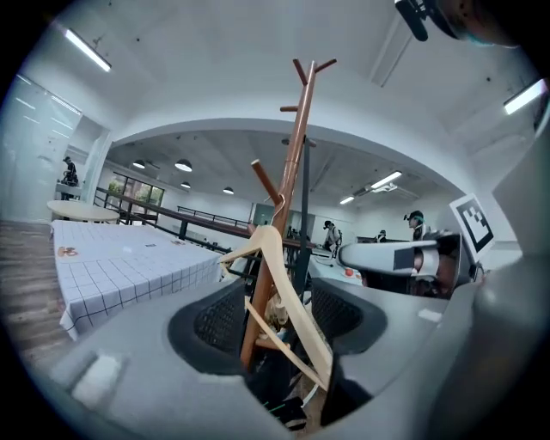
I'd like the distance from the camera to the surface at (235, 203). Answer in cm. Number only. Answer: 622.7
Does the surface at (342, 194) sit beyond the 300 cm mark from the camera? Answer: Yes
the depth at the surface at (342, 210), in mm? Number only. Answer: 5671
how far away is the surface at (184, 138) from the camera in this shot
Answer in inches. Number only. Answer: 125.0
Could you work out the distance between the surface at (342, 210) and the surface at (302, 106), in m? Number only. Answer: 6.177
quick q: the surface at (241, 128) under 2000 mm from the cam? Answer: Yes
